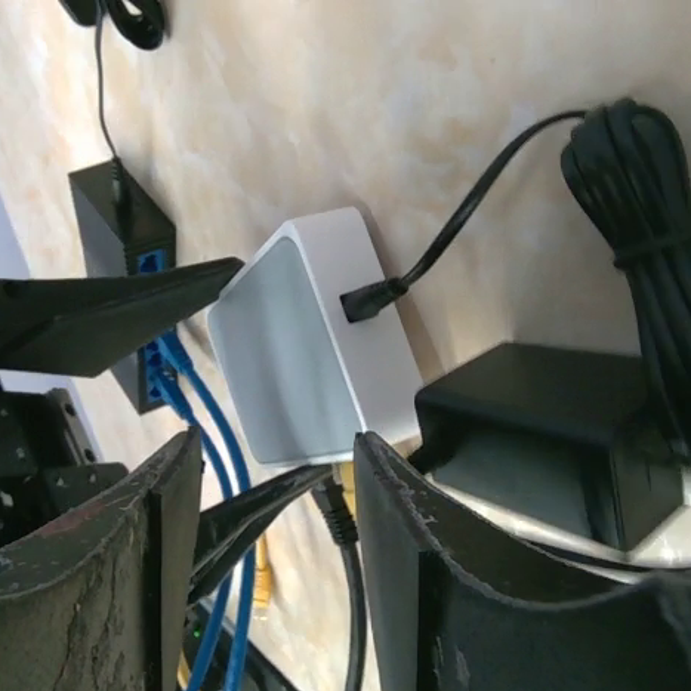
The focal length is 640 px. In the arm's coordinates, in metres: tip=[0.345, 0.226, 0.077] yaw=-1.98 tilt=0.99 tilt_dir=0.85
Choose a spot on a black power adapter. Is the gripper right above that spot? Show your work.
Black power adapter: pixel (555, 444)
Going straight down, the gripper lands at: (465, 361)
Offset right in the image ≈ 0.050 m
Offset up in the image ≈ 0.024 m, ignoring height (the point only appears below the landing spot because of the viewpoint)
Image right, in the arm's axes = (cos(yaw), sin(yaw)) = (cos(-1.98), sin(-1.98)) = (-0.398, -0.917)
Image up, in the arm's axes = (-sin(yaw), cos(yaw)) = (0.917, -0.398)
Move = offset right · image right + offset up · image up = 0.050 · (-0.398, -0.917) + 0.024 · (0.917, -0.398) = (0.002, -0.055) m
New position = tip + move = (0.345, 0.226) + (0.002, -0.055) = (0.347, 0.171) m
Length of the move = √(0.002² + (-0.055)²) = 0.055 m
Lined up (within 0.02 m)? 0.055 ≥ 0.02, so no
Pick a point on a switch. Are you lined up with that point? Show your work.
Switch: pixel (318, 348)
Going straight down, the gripper lands at: (465, 361)
Offset right in the image ≈ -0.027 m
Offset up in the image ≈ 0.000 m
Image right, in the arm's axes = (cos(yaw), sin(yaw)) = (cos(-1.98), sin(-1.98)) = (-0.398, -0.917)
Image up, in the arm's axes = (-sin(yaw), cos(yaw)) = (0.917, -0.398)
Move = offset right · image right + offset up · image up = -0.027 · (-0.398, -0.917) + 0.000 · (0.917, -0.398) = (0.011, 0.025) m
New position = tip + move = (0.345, 0.226) + (0.011, 0.025) = (0.356, 0.251) m
Length of the move = √(0.011² + 0.025²) = 0.027 m
Lined up (within 0.02 m)? 0.027 ≥ 0.02, so no
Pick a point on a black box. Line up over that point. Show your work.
Black box: pixel (126, 244)
Going straight down, the gripper lands at: (465, 361)
Offset right in the image ≈ -0.182 m
Offset up in the image ≈ -0.027 m, ignoring height (the point only appears above the landing spot because of the viewpoint)
Image right, in the arm's axes = (cos(yaw), sin(yaw)) = (cos(-1.98), sin(-1.98)) = (-0.398, -0.917)
Image up, in the arm's axes = (-sin(yaw), cos(yaw)) = (0.917, -0.398)
Move = offset right · image right + offset up · image up = -0.182 · (-0.398, -0.917) + (-0.027) · (0.917, -0.398) = (0.048, 0.178) m
New position = tip + move = (0.345, 0.226) + (0.048, 0.178) = (0.393, 0.404) m
Length of the move = √(0.048² + 0.178²) = 0.184 m
Lined up already (within 0.02 m)? 0.184 ≥ 0.02, so no
